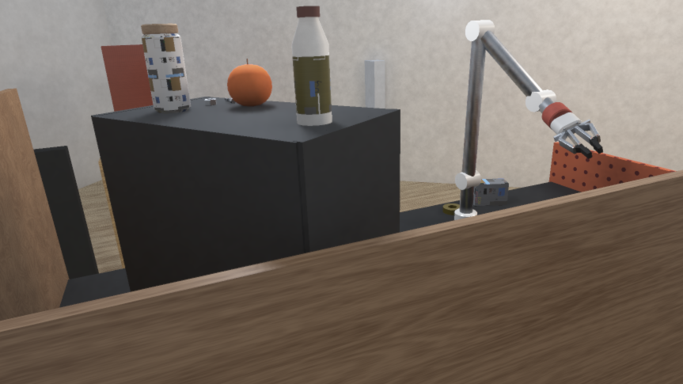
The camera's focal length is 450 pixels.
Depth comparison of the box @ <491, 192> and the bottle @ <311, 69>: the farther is the box.
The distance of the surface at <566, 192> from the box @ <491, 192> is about 353 mm.
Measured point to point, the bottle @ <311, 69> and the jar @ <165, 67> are 286 mm apart.
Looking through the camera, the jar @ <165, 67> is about 723 mm away.
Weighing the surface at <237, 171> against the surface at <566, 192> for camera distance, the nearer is the surface at <237, 171>.
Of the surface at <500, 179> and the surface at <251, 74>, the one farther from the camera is the surface at <500, 179>.
